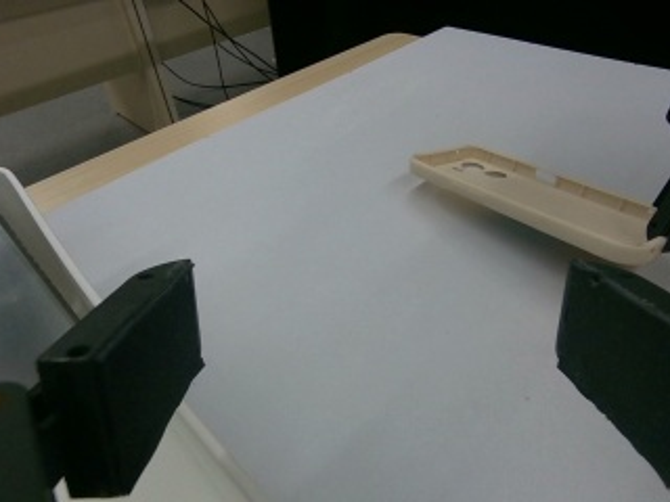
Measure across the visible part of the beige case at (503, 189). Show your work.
Physical span ≈ 17.0 cm
Opposite edges: (411, 158), (663, 245)
Span in pixels = √((663 - 411)² + (245 - 158)²) = 267 px
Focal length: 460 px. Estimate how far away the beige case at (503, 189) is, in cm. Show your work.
Depth = focal length · physical span / span in pixels = 460 · 17.0 / 267 = 29.3 cm
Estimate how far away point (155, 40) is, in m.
1.552
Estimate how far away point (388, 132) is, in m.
0.422
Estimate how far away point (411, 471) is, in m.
0.195
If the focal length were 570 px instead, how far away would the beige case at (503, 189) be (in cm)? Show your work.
Depth = focal length · physical span / span in pixels = 570 · 17.0 / 267 = 36.3 cm
